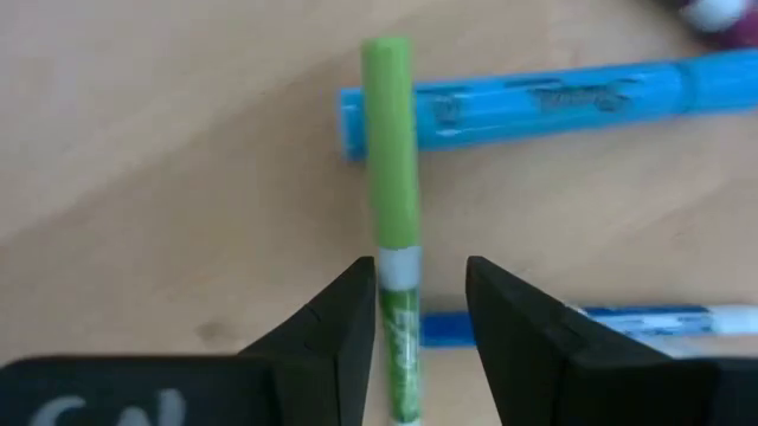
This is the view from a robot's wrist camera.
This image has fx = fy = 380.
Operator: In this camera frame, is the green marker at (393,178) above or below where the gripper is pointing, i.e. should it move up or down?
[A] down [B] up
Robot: B
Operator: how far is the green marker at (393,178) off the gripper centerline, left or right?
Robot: left: 0.3in
